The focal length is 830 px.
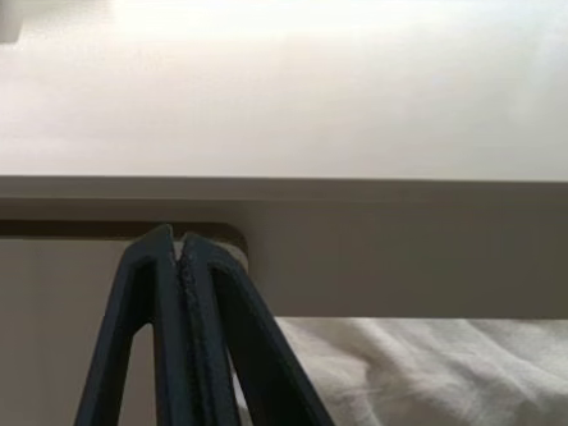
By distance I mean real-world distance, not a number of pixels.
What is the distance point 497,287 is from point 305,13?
0.219 meters

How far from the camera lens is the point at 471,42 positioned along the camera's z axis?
565mm

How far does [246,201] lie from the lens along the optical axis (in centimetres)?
43.1

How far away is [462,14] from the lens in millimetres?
599

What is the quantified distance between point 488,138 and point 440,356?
35.4cm

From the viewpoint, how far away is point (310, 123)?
0.467 metres

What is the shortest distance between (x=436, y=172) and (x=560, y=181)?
2.36 inches

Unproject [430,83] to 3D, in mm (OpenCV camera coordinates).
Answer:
(80, -73, 516)

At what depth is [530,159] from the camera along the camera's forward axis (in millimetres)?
463

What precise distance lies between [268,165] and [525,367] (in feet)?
1.501

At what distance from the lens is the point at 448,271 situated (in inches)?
18.93

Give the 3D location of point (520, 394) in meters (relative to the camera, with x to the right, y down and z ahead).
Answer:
(0.203, 0.162, 0.780)

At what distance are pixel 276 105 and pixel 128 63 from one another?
0.311 feet

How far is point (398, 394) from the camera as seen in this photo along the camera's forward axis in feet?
2.494

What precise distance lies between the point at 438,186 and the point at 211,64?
15.5 centimetres

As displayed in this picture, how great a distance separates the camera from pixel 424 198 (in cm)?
44.2

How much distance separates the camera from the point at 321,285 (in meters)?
0.476

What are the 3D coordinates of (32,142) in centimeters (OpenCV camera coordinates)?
(-13.0, -3.7, 42.0)
